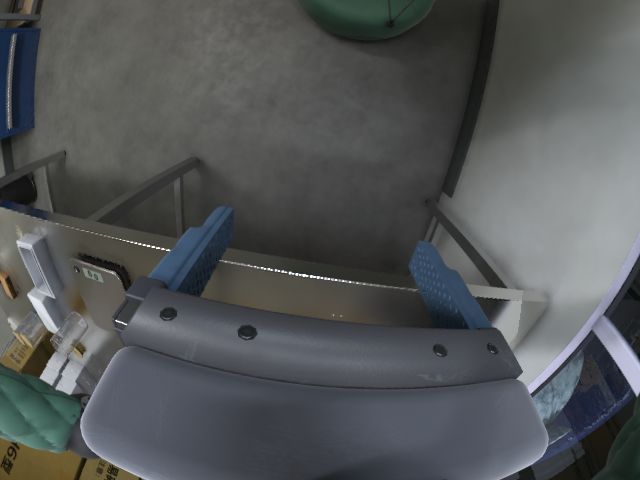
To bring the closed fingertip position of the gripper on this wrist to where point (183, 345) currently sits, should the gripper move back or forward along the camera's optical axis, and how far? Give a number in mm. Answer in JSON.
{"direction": "back", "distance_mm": 104}

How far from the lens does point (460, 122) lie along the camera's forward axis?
94.9cm

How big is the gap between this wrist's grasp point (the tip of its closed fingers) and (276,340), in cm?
10.0

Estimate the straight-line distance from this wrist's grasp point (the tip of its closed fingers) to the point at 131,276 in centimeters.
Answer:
45.5

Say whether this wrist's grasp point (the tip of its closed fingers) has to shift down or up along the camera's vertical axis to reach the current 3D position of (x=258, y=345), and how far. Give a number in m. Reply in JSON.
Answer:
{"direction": "down", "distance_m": 0.025}

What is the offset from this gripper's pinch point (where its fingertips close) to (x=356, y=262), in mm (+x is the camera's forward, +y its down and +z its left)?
(1151, 114, -180)

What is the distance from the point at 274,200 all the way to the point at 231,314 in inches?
43.87

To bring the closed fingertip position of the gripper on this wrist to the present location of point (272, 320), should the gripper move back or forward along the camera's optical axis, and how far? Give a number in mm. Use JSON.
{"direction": "back", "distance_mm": 91}

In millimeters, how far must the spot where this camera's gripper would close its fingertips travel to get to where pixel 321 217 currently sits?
1036

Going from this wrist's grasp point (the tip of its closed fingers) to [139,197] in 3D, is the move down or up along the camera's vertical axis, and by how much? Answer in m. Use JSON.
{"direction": "up", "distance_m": 0.126}

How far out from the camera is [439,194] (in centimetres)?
111.9

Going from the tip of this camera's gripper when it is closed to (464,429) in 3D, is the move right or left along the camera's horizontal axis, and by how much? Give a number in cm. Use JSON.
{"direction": "right", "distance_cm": 2.7}

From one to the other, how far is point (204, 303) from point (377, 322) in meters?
0.436

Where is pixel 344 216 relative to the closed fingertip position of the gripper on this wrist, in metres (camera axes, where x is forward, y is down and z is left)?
(1.028, -0.106, -0.107)

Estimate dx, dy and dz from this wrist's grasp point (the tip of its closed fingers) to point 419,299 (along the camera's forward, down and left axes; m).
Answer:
(0.274, 0.105, -0.170)

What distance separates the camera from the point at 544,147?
509 millimetres

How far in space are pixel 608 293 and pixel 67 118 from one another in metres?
2.249

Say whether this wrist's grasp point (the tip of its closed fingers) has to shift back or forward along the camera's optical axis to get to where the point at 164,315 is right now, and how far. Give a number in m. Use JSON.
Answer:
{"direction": "back", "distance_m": 0.099}

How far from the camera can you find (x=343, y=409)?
0.143ft

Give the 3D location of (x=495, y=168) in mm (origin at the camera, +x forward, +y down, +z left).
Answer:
(740, -247, -607)
